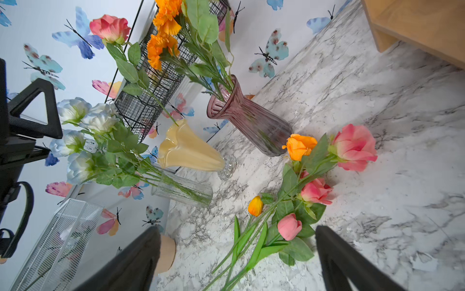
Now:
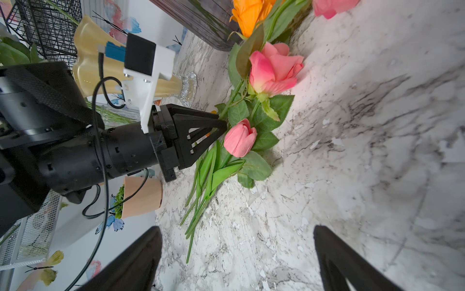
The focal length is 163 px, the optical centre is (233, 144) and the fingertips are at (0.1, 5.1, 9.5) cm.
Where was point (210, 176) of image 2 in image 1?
[255, 250]
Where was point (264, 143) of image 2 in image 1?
[304, 233]
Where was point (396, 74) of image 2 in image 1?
[385, 214]
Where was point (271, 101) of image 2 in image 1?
[310, 205]
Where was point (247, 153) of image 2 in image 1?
[293, 238]
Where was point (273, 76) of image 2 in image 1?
[318, 196]
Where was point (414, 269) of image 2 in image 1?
out of view
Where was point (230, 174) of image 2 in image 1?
[274, 251]
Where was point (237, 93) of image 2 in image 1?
[287, 195]
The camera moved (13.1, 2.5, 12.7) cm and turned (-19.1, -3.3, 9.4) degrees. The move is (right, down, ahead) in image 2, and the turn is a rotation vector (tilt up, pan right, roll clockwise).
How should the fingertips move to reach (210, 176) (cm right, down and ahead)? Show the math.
In image 1: (255, 250)
Lens distortion: small
Corrected for the turn = (255, 250) rotated by (19.1, 3.3, -9.4) degrees = (272, 180)
Disparity in x = 272 − 210 = 62 px
Pixels from centre = 272 − 233 = 39 px
Depth = (focal length × move right − pixels from centre × move ahead) / disparity = (163 × 13.1 − 39 × 12.7) / 62 = (2135.3 − 495.3) / 62 = 1640 / 62 = 26.5 cm
Right of the camera ≈ -3.8 cm
Down from the camera ≈ 4.9 cm
From the fingertips = (right, down, depth) − fingertips = (-3.8, 4.9, 26.5) − (0.1, 5.1, 9.5) = (-3.9, -0.2, 17.0) cm
If I closed now, would that point be between the fingertips? no
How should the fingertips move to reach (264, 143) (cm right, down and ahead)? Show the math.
In image 1: (304, 233)
Lens distortion: small
Corrected for the turn = (304, 233) rotated by (19.1, 3.3, -9.4) degrees = (316, 161)
Disparity in x = 316 − 264 = 52 px
Pixels from centre = 316 − 233 = 83 px
Depth = (focal length × move right − pixels from centre × move ahead) / disparity = (163 × 13.1 − 83 × 12.7) / 52 = (2135.3 − 1054.1) / 52 = 1081.2 / 52 = 20.8 cm
Right of the camera = (x − centre x) × depth / focal length = (264 − 233) × 20.8 / 163 = 4.0 cm
Down from the camera = (y − centre y) × depth / focal length = (143 − 144) × 20.8 / 163 = -0.1 cm
From the fingertips = (right, down, depth) − fingertips = (4.0, -0.1, 20.8) − (0.1, 5.1, 9.5) = (3.9, -5.2, 11.3) cm
If I closed now, would that point be between the fingertips? no
